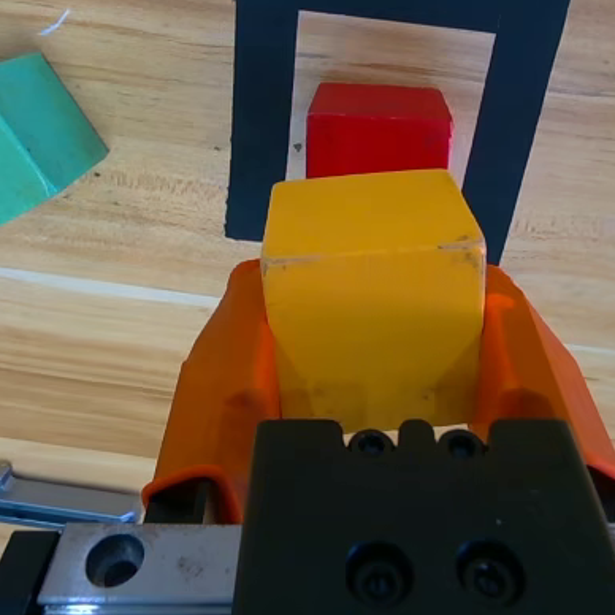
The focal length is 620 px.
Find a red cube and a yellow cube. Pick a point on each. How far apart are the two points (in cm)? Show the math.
Red cube: at (365, 129), depth ~ 16.9 cm
Yellow cube: at (371, 259), depth ~ 10.9 cm
Offset across the image ~ 3.4 cm
Depth offset = 16.9 - 10.9 = 6.0 cm
Distance = sqrt(offset across the image**2 + depth offset**2) = sqrt(3.4**2 + 6.0**2) = 6.9 cm
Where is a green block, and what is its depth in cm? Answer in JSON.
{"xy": [2, 140], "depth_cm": 17.6}
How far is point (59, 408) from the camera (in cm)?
27.4
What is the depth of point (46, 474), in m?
0.294
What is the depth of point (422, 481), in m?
0.074
